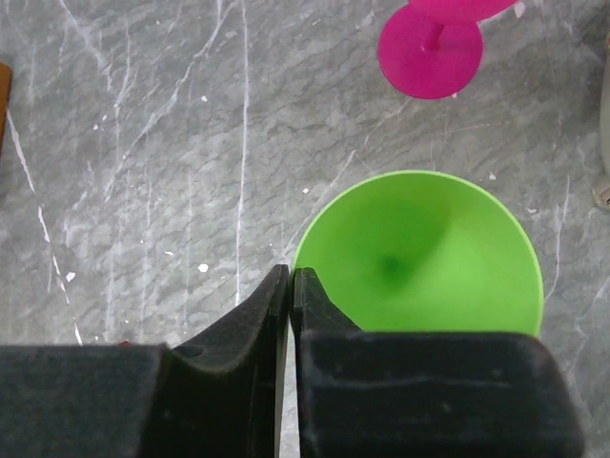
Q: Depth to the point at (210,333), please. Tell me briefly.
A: I'd estimate 8.7 centimeters.
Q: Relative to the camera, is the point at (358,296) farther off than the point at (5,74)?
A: No
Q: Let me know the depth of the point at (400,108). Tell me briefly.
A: 30.2 centimeters, roughly.
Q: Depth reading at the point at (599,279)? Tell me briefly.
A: Depth: 28.0 centimeters.
